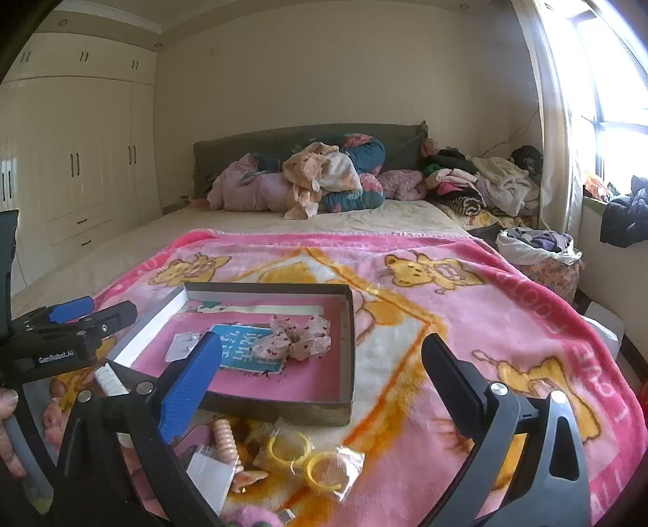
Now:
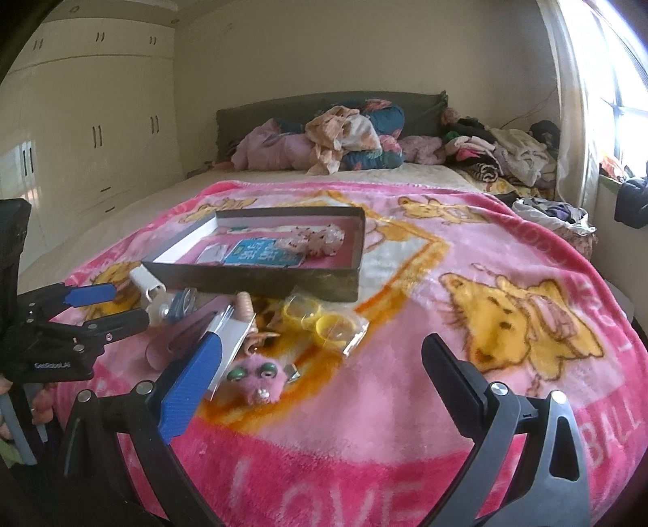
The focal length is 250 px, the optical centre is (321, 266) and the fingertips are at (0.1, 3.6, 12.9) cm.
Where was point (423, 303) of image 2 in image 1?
[422, 424]
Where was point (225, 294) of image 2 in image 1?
[203, 421]
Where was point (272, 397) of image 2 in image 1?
out of view
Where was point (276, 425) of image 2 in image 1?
out of view
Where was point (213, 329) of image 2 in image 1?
[196, 472]
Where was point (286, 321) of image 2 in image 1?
[273, 462]
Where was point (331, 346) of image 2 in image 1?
[325, 491]
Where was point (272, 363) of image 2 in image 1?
[267, 520]
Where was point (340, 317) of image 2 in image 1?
[333, 458]
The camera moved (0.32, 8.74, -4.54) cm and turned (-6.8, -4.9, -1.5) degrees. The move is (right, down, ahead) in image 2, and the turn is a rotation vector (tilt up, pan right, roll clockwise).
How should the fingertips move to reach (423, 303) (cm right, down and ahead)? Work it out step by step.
Match in image 1: (422, 424)
Lens distortion: too large to triangulate
Estimated depth: about 23.4 cm
Right of the camera: about 10.2 cm
Down from the camera: about 3.7 cm
From the fingertips = (right, down, depth) - fingertips = (10.2, 3.7, 23.4) - (0.1, 3.6, 12.9) = (10.1, 0.1, 10.5) cm
Between the fingers? no
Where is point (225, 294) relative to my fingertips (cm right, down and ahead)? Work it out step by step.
Match in image 1: (203, 421)
Lens distortion: too large to triangulate
Estimated depth: about 27.6 cm
Right of the camera: about -11.2 cm
Down from the camera: about 3.3 cm
From the fingertips = (right, down, depth) - fingertips = (-11.2, 3.3, 27.6) - (0.1, 3.6, 12.9) = (-11.3, -0.3, 14.7) cm
Between the fingers? no
